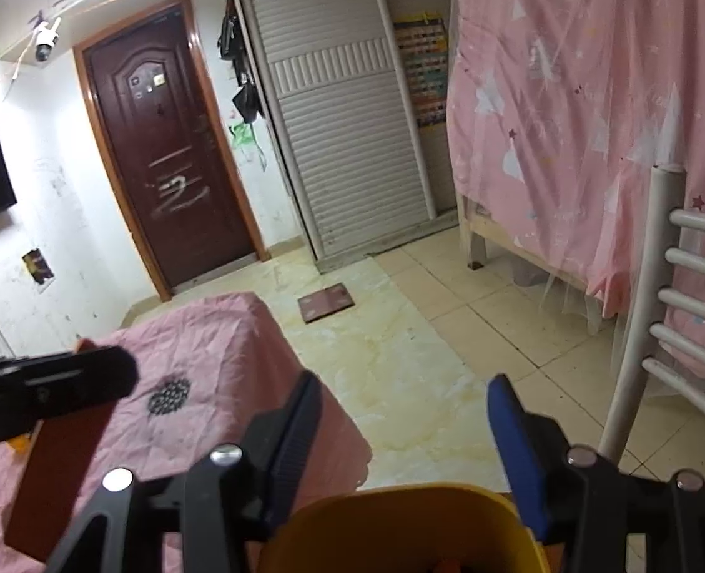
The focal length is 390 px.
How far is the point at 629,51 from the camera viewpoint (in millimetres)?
662

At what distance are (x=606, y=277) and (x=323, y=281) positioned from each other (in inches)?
61.18

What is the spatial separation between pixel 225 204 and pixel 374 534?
2.632 meters

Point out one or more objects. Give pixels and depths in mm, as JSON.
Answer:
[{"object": "yellow trash bin", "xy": [398, 510], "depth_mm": 299}]

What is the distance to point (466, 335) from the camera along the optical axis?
56.43 inches

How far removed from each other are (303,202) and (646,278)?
194.5 cm

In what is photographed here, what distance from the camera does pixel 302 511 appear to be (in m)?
0.289

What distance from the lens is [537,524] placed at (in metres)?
0.062

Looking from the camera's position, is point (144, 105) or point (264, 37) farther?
point (144, 105)

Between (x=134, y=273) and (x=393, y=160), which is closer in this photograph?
(x=393, y=160)

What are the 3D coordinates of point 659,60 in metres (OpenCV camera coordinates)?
(0.716, -0.565, 0.581)

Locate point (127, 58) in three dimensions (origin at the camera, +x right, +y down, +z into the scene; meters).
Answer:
(-1.653, -1.585, 2.020)

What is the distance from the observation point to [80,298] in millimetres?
1952

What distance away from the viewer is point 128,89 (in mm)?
2123

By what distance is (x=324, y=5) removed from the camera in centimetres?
165.2

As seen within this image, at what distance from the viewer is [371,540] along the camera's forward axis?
0.318 metres

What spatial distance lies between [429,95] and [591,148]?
1351 millimetres

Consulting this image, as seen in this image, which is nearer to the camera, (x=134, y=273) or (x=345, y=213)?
(x=345, y=213)
